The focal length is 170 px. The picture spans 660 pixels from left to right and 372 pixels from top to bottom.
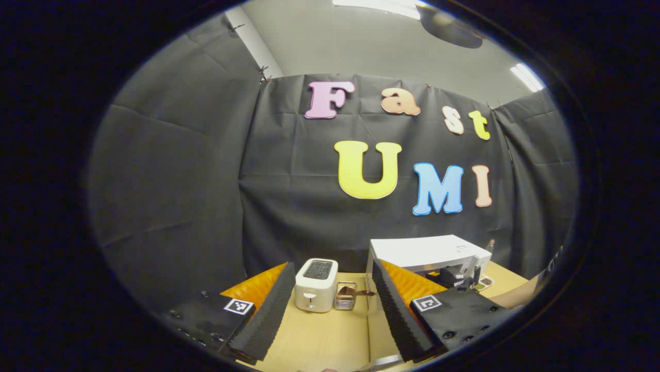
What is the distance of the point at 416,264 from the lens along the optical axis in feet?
1.282

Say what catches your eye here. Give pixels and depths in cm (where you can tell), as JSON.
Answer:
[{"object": "table", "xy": [320, 336]}, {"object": "microwave oven", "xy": [427, 252], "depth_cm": 46.4}]

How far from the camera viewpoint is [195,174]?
1.591ft

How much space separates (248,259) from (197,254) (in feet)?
1.167

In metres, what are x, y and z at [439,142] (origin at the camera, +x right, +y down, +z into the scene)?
(0.668, -0.326, 0.811)

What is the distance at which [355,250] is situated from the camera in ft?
2.561

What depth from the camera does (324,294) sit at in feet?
1.394

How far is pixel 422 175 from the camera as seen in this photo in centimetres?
81.2

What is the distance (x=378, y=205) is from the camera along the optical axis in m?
0.814

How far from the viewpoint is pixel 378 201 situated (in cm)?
81.6

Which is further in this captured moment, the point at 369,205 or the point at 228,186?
the point at 369,205

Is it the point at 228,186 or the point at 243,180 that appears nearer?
the point at 228,186

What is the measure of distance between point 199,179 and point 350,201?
0.703m

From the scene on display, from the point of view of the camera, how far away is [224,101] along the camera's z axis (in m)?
0.573

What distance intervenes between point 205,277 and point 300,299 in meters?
0.446

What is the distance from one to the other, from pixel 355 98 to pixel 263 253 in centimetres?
114.4

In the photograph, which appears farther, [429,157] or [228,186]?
[429,157]

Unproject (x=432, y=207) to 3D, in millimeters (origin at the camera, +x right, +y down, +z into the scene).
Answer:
(589, 114, 813)
